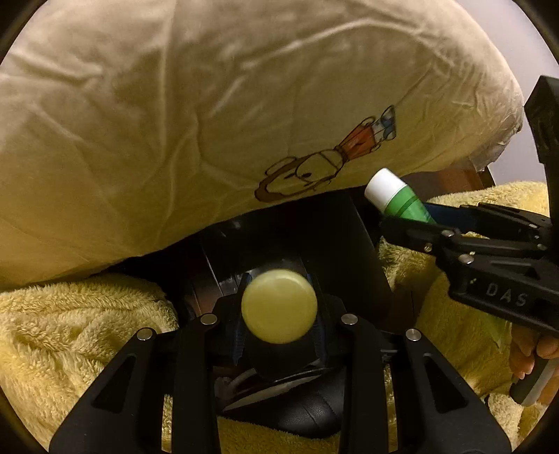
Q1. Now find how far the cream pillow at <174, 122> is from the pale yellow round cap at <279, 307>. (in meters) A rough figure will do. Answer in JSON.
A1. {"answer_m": 0.08}

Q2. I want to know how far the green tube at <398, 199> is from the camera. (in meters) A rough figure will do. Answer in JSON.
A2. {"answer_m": 0.12}

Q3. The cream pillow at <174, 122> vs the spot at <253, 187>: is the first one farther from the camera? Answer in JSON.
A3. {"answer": false}

